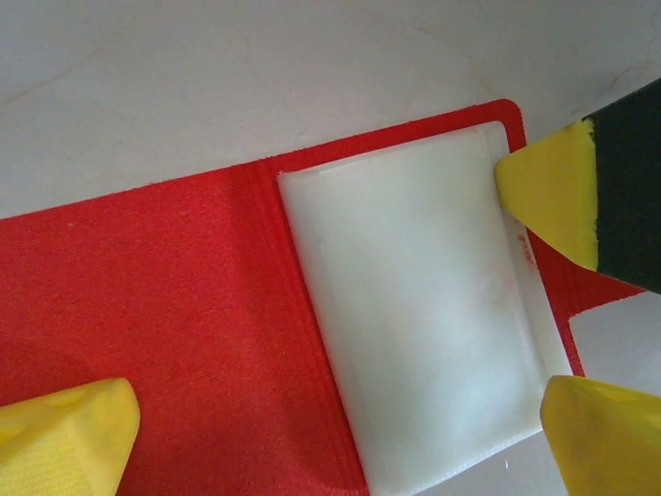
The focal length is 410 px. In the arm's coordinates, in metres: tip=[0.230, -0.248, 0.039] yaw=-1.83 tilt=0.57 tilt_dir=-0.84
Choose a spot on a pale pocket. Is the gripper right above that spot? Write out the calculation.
Pale pocket: at (423, 310)
Going straight down, the gripper lands at: (311, 372)
Error right in the image ~ 0.036 m
Error up in the image ~ 0.016 m
Image right, in the arm's axes = (cos(yaw), sin(yaw)) = (cos(-1.83), sin(-1.83)) = (-0.256, -0.967)
Image up, in the arm's axes = (-sin(yaw), cos(yaw)) = (0.967, -0.256)
Move = error right * image right + error up * image up = 0.036 * (-0.256, -0.967) + 0.016 * (0.967, -0.256) = (0.006, -0.039) m
Goal = tip + move = (0.230, -0.248) + (0.006, -0.039) = (0.236, -0.287) m
Length of the move = sqrt(0.006**2 + (-0.039)**2) = 0.039 m
Lined up (within 0.02 m)? 0.039 >= 0.02, so no
